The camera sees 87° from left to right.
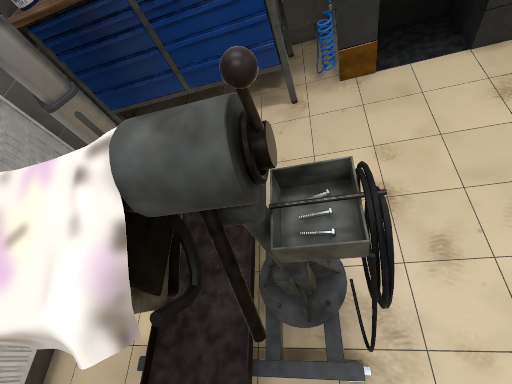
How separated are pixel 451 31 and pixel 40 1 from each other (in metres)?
2.036

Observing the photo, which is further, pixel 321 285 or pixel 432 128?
pixel 432 128

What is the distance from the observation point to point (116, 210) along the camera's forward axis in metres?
0.329

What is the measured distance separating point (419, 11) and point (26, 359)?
8.158 ft

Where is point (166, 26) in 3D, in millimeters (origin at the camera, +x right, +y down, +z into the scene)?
(-400, -739, 1215)

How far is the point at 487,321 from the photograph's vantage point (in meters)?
0.842

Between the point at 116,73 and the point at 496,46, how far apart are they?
1.925 m

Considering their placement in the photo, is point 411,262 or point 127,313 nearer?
point 127,313

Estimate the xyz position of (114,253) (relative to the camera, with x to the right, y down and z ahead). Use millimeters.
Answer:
(-167, 73, 321)

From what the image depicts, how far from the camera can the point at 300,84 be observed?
1.646 metres

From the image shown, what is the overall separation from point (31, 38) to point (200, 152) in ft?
5.476

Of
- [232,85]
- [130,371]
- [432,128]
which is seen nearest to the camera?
[232,85]

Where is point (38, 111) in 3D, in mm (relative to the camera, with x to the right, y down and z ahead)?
(-1070, -396, 1338)

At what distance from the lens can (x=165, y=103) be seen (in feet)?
6.527

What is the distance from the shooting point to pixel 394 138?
49.71 inches

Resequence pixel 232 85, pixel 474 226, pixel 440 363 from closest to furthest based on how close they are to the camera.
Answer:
pixel 232 85 < pixel 440 363 < pixel 474 226

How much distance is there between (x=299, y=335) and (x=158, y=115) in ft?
3.068

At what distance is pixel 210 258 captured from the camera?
39.88 inches

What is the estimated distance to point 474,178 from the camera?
1.065m

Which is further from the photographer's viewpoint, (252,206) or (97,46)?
(97,46)

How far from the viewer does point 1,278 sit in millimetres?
330

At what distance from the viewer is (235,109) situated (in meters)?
0.321

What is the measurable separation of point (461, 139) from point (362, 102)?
1.585 ft
